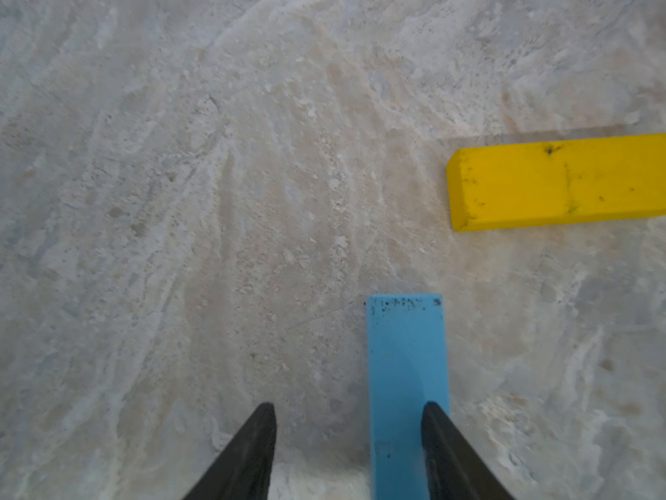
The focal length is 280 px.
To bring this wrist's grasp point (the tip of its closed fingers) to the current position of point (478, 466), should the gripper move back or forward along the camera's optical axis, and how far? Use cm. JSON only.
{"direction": "back", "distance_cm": 3.1}

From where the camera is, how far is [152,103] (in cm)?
14.0

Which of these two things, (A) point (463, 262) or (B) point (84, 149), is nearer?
(A) point (463, 262)

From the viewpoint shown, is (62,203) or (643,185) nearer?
(643,185)

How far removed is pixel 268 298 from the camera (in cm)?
12.2

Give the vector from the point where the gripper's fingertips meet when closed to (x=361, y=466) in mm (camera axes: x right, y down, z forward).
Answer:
(6, 28, 15)

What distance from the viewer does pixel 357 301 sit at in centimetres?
11.9

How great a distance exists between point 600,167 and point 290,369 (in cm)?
14.6

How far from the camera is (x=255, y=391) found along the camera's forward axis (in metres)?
0.117

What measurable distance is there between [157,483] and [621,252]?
21.3 cm

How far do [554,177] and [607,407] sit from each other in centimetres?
8.9

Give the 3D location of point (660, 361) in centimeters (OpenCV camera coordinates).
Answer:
(13.4, 4.3, 10.6)

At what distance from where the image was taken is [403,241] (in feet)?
0.397

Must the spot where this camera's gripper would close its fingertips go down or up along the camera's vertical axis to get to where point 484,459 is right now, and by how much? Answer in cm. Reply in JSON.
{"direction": "down", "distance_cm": 2.6}

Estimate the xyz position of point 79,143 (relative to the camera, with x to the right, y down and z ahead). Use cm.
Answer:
(-11.8, -4.7, 14.0)

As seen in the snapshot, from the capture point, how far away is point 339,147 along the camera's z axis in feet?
0.426

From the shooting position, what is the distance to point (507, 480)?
0.104 m

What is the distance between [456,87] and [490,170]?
0.048 meters

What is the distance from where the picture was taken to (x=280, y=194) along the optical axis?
129mm

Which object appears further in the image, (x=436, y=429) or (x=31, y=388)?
(x=31, y=388)

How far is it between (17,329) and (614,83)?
0.944 ft

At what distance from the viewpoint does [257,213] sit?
0.128 meters

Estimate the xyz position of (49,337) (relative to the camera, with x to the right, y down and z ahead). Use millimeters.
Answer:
(-121, 35, 127)

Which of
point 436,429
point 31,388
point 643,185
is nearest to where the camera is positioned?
point 436,429

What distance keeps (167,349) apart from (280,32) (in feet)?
0.483

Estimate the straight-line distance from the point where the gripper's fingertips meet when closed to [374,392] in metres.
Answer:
0.010

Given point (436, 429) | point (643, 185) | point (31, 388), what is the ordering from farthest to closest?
point (31, 388) > point (643, 185) > point (436, 429)
